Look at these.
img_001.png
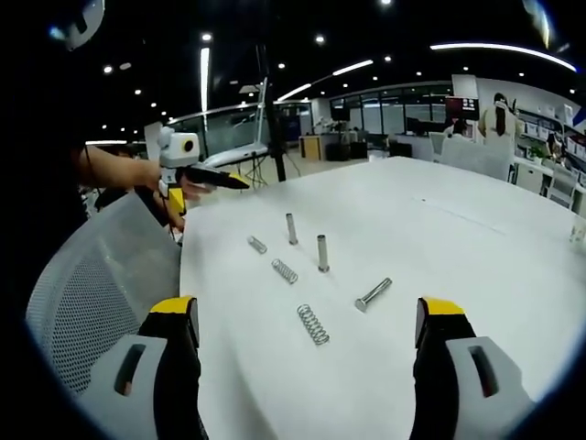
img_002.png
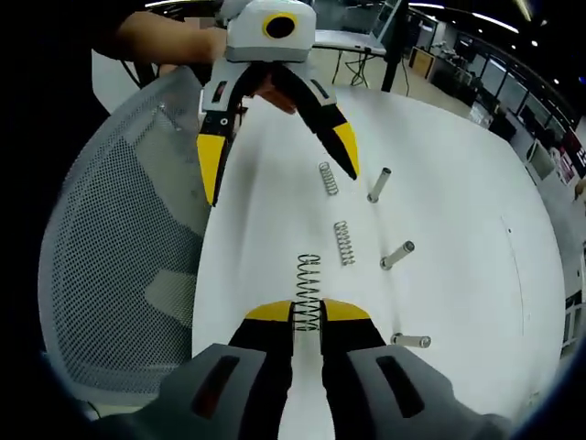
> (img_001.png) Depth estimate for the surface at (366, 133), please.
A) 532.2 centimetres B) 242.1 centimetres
A
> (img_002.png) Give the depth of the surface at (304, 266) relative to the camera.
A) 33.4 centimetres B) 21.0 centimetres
B
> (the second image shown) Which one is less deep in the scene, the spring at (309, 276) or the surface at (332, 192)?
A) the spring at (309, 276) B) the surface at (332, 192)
A
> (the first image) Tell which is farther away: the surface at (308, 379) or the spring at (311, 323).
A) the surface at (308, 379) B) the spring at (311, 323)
B
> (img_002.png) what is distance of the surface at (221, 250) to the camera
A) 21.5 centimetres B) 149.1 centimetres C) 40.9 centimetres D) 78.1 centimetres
A
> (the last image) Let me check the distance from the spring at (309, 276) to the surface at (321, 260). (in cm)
2.3 centimetres
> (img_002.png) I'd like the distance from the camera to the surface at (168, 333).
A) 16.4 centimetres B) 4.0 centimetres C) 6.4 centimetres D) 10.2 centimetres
A
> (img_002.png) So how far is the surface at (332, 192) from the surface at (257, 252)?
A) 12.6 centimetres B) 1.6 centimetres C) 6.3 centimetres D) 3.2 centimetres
A
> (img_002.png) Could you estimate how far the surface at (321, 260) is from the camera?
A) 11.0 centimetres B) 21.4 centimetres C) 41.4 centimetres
B
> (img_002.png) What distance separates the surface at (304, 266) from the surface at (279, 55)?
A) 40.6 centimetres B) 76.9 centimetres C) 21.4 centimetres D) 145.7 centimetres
C
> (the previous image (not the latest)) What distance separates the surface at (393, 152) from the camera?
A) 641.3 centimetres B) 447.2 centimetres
B
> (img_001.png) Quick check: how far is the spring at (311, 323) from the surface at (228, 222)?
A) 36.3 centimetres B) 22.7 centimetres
A
